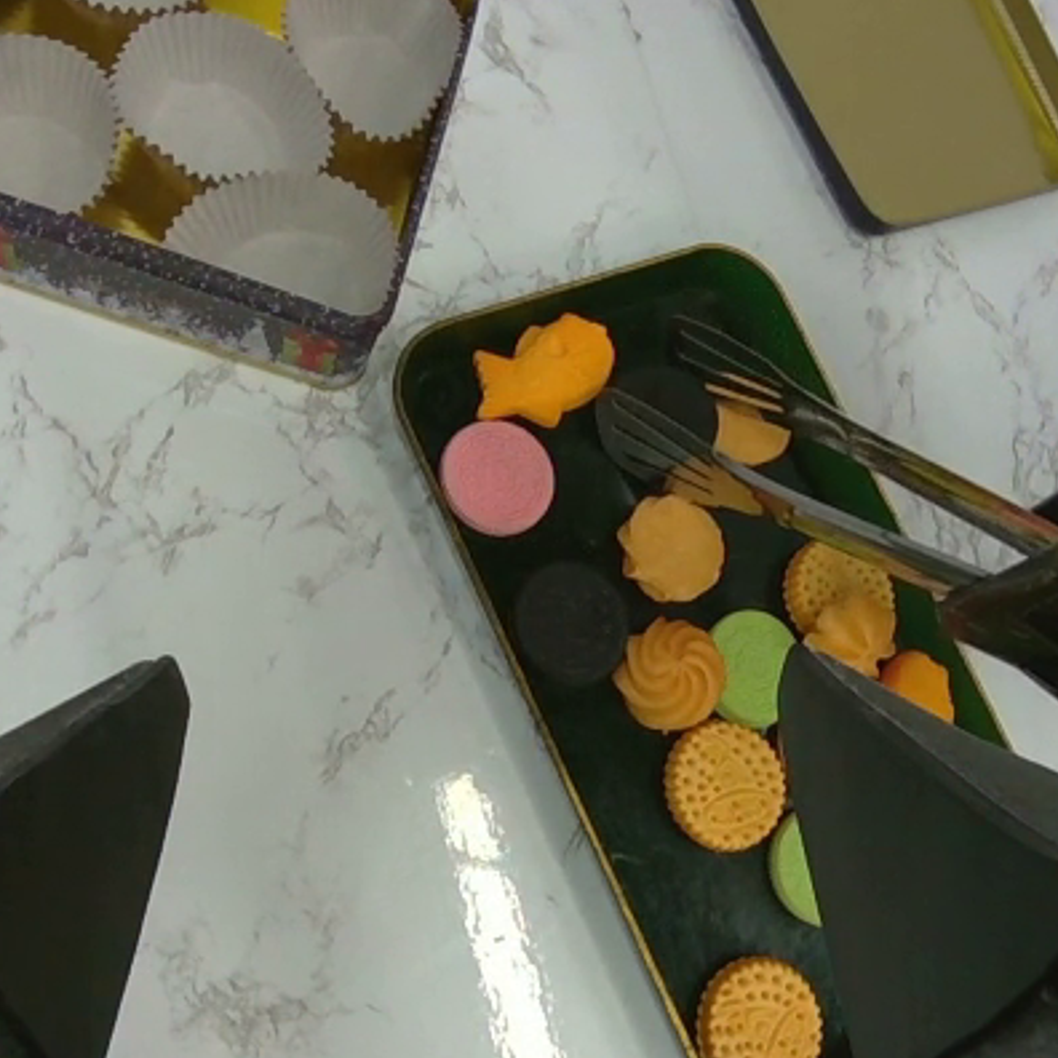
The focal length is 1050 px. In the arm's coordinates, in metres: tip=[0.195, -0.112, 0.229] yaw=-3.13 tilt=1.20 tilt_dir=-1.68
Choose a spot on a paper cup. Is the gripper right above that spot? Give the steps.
Paper cup: at (12, 113)
Spot straight below the gripper: (291, 794)
Offset right in the picture ≈ -0.110 m
Offset up in the picture ≈ 0.224 m
Picture right, in the arm's axes = (cos(yaw), sin(yaw)) = (cos(-3.13), sin(-3.13)) = (-1.000, -0.012)
Picture up, in the arm's axes = (-sin(yaw), cos(yaw)) = (0.012, -1.000)
Move = offset right × picture right + offset up × picture up = -0.110 × (-1.000, -0.012) + 0.224 × (0.012, -1.000) = (0.113, -0.223) m
Target = tip + move = (0.195, -0.112) + (0.113, -0.223) = (0.308, -0.335) m
Length of the move = √(0.113² + (-0.223)²) = 0.250 m
Lined up (within 0.02 m)? 0.250 ≥ 0.02, so no
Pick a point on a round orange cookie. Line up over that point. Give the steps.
Round orange cookie: at (760, 1016)
Spot straight below the gripper: (291, 794)
Offset right in the picture ≈ 0.165 m
Offset up in the picture ≈ -0.075 m
Picture right, in the arm's axes = (cos(yaw), sin(yaw)) = (cos(-3.13), sin(-3.13)) = (-1.000, -0.012)
Picture up, in the arm's axes = (-sin(yaw), cos(yaw)) = (0.012, -1.000)
Move = offset right × picture right + offset up × picture up = 0.165 × (-1.000, -0.012) + (-0.075) × (0.012, -1.000) = (-0.166, 0.073) m
Target = tip + move = (0.195, -0.112) + (-0.166, 0.073) = (0.029, -0.039) m
Length of the move = √((-0.166)² + 0.073²) = 0.181 m
Lined up before the move (within 0.02 m)? 0.181 ≥ 0.02, so no
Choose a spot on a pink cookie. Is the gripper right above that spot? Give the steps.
Pink cookie: at (500, 479)
Spot straight below the gripper: (291, 794)
Offset right in the picture ≈ 0.070 m
Offset up in the picture ≈ 0.116 m
Picture right, in the arm's axes = (cos(yaw), sin(yaw)) = (cos(-3.13), sin(-3.13)) = (-1.000, -0.012)
Picture up, in the arm's axes = (-sin(yaw), cos(yaw)) = (0.012, -1.000)
Move = offset right × picture right + offset up × picture up = 0.070 × (-1.000, -0.012) + 0.116 × (0.012, -1.000) = (-0.069, -0.117) m
Target = tip + move = (0.195, -0.112) + (-0.069, -0.117) = (0.126, -0.229) m
Length of the move = √((-0.069)² + (-0.117)²) = 0.136 m
Lined up (within 0.02 m)? 0.136 ≥ 0.02, so no
